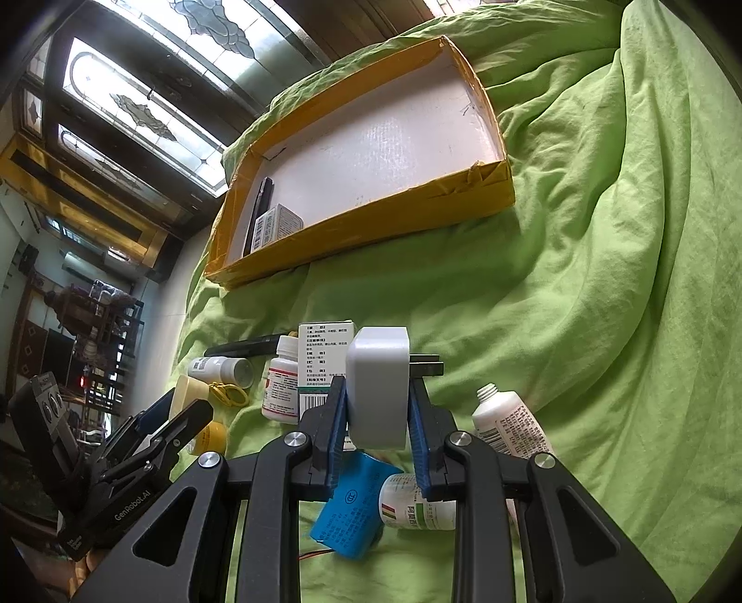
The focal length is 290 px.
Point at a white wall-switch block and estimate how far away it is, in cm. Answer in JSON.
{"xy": [378, 385], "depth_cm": 10.1}
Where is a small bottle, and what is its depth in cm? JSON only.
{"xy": [418, 506], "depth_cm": 11.1}
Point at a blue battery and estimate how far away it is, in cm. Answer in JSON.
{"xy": [353, 506], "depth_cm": 13.5}
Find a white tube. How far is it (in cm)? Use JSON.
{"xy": [510, 422], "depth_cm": 10.8}
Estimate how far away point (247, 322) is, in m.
0.258
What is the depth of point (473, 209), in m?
0.154
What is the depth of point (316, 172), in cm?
27.8
